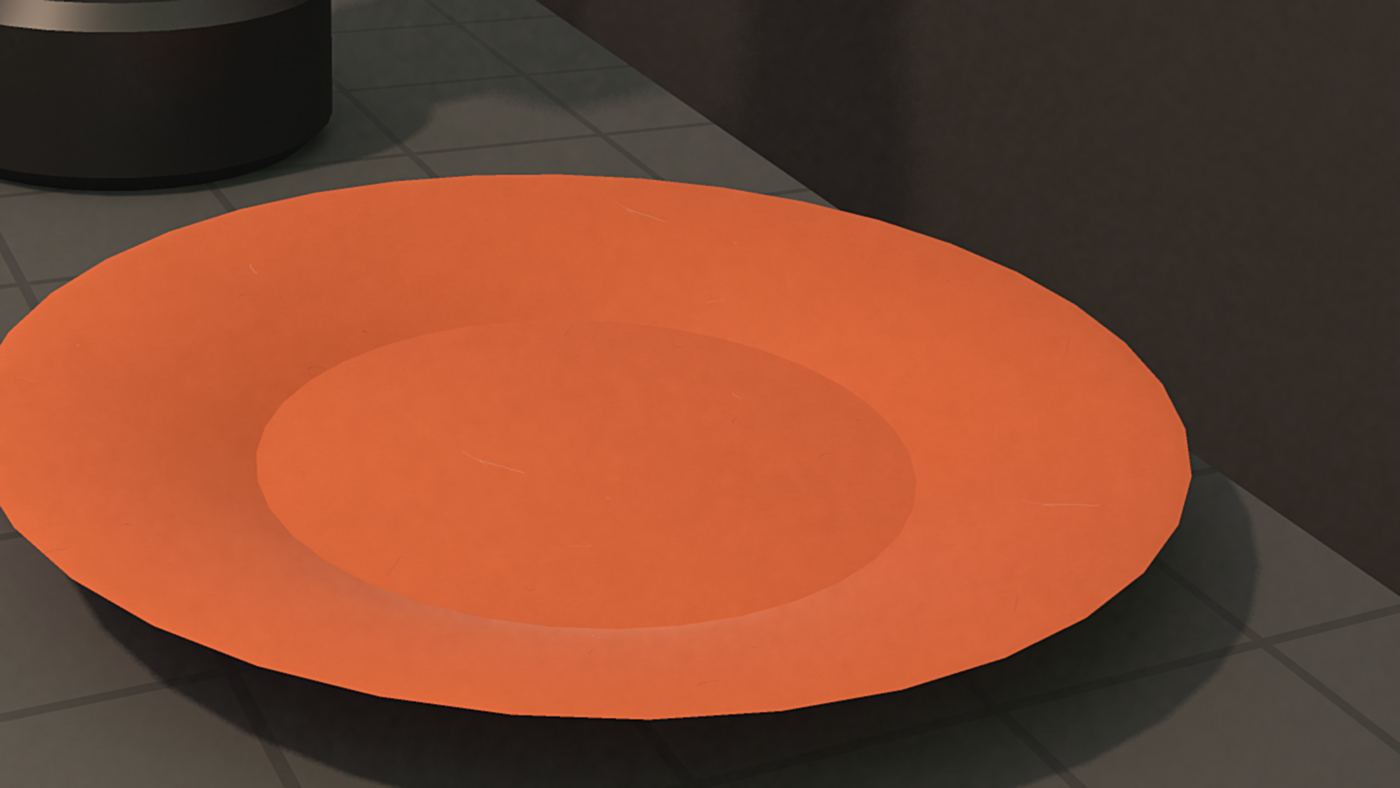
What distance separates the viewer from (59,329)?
0.301 meters

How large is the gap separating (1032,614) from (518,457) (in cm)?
8.3

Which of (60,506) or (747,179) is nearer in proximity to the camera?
(60,506)

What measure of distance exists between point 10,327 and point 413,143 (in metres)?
0.109

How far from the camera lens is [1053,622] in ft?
0.804

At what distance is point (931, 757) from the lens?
9.70 inches

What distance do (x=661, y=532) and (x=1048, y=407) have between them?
62mm

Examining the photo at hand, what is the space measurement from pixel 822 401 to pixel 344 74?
183 millimetres

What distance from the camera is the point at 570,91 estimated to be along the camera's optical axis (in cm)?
45.9

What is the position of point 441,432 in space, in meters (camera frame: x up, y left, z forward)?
(-0.005, 0.037, 0.303)

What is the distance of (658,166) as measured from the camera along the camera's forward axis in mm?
420

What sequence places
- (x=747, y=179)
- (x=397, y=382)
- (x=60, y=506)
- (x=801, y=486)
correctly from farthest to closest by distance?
1. (x=747, y=179)
2. (x=397, y=382)
3. (x=801, y=486)
4. (x=60, y=506)

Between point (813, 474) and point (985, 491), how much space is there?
2.5 centimetres

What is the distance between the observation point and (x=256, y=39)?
38.8 centimetres

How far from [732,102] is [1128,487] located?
367 mm

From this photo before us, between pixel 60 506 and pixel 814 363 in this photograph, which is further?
pixel 814 363

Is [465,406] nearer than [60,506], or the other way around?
[60,506]

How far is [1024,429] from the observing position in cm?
30.1

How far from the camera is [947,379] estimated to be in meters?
0.318

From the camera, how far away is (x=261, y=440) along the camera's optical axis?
29.8cm

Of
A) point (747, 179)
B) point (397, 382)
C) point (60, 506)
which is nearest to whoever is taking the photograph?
point (60, 506)

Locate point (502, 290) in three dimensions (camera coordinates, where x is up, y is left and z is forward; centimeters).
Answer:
(1.7, 3.2, 34.3)

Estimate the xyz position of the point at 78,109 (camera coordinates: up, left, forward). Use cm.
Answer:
(5.0, 11.0, 37.9)
